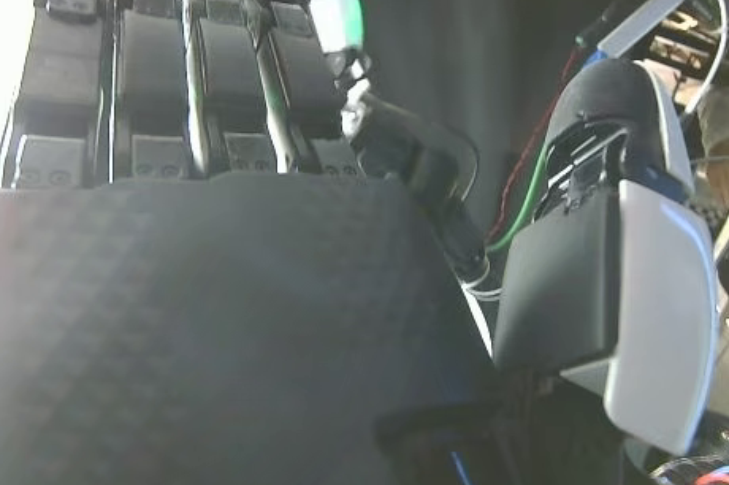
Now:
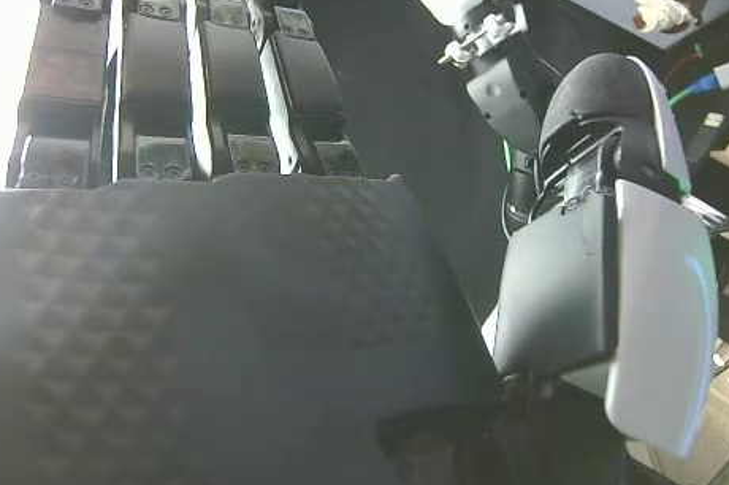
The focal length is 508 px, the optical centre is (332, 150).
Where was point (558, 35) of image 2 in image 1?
out of view
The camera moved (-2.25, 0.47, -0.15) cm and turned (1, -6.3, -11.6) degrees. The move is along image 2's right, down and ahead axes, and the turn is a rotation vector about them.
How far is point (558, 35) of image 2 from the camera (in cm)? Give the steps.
In image 1: out of view, so can't triangulate
Depth ≈ 82.6 cm
